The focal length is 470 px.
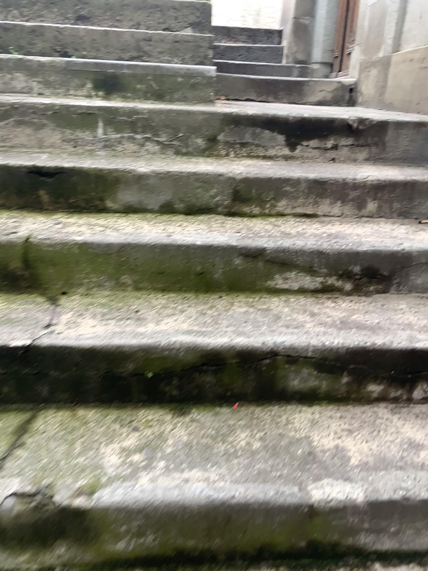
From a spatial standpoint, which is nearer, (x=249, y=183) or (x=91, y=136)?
(x=249, y=183)

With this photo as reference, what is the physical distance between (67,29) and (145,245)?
5.02ft

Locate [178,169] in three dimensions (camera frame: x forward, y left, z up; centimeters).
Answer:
(157, 12, 36)

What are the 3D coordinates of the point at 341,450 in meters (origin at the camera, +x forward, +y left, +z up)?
(1.04, -0.28, -0.38)

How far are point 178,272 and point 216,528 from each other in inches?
27.2

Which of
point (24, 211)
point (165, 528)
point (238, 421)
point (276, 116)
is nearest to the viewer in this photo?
point (165, 528)

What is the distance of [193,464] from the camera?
980 millimetres

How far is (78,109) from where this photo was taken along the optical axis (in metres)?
1.77

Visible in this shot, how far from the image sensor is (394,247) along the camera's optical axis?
1.44m

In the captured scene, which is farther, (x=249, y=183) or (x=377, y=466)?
(x=249, y=183)

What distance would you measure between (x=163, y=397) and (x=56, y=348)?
28 cm

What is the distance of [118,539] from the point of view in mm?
912

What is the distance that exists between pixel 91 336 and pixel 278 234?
2.20 feet

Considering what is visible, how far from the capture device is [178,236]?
1.38 metres

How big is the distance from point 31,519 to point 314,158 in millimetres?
1457

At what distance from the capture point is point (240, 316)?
4.13 ft

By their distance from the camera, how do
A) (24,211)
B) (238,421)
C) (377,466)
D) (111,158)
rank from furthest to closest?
1. (111,158)
2. (24,211)
3. (238,421)
4. (377,466)

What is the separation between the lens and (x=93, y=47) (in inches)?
85.7

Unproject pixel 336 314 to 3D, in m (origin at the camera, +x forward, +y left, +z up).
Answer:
(1.31, -0.34, -0.10)

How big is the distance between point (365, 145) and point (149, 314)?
3.86ft

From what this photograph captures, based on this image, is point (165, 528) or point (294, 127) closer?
point (165, 528)

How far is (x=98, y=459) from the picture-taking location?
975 millimetres

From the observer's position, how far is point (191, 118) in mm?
1787
